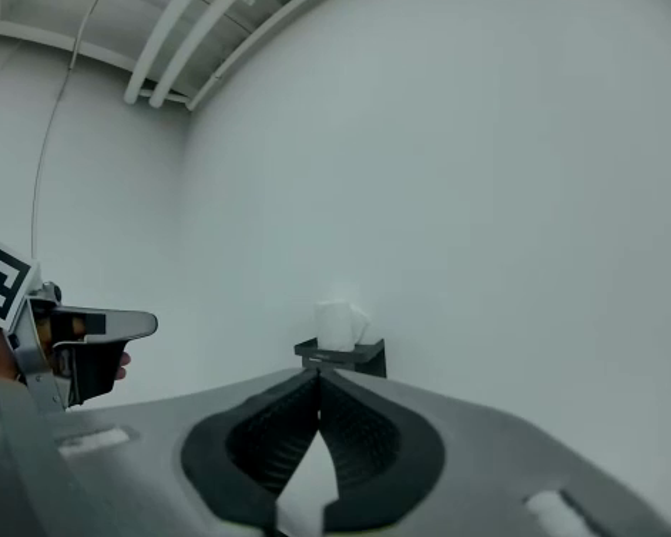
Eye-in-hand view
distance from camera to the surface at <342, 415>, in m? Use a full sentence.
From where the picture was taken, the surface at <342, 415> is about 0.084 m away.
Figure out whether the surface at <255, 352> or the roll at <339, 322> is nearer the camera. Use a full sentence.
Between the roll at <339, 322> and the surface at <255, 352>, the one closer to the camera is the roll at <339, 322>.
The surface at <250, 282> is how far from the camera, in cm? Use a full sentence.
The estimated depth of the surface at <250, 282> from the camera is 69.8 cm.
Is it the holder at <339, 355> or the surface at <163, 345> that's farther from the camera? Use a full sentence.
Comparing the holder at <339, 355> with the surface at <163, 345>, the object at greater depth is the surface at <163, 345>.
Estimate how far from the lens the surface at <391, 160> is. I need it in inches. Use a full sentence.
The surface at <391, 160> sits 18.6 in from the camera.
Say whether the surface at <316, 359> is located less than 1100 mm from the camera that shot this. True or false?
true
